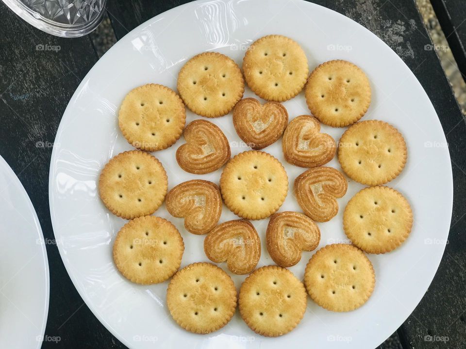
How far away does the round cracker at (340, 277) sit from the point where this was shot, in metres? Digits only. 0.430
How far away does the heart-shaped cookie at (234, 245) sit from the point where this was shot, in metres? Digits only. 0.430
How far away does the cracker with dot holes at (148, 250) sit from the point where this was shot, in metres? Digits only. 0.428
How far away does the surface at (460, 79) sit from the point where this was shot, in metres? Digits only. 0.512
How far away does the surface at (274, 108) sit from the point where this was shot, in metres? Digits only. 0.443
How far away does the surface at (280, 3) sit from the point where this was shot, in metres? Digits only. 0.440
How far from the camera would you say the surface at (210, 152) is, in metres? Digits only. 0.438
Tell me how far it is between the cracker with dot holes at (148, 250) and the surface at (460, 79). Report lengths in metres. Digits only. 0.284
